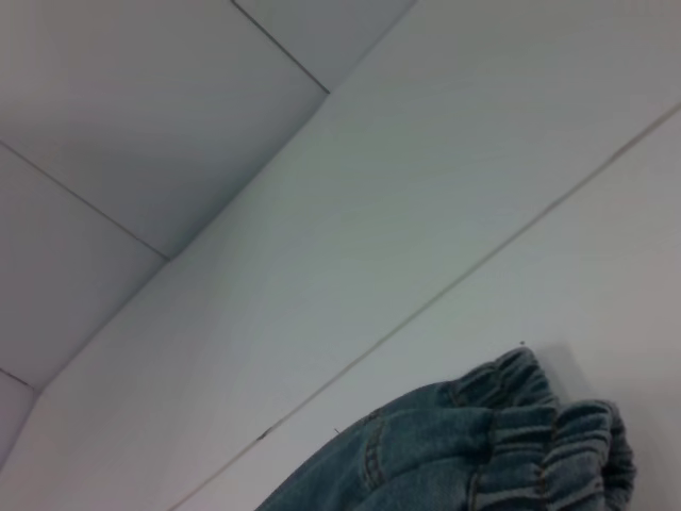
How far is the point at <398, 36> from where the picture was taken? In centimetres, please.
Close to 84.3 cm.
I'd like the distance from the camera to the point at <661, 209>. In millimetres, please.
Depth: 312 mm.
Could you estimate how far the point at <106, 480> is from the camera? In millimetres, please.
Approximately 662 mm.
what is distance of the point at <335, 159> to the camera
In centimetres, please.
73.8 cm, roughly.
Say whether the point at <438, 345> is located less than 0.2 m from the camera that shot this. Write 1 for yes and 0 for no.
0
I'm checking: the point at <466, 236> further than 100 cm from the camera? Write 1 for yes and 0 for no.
0
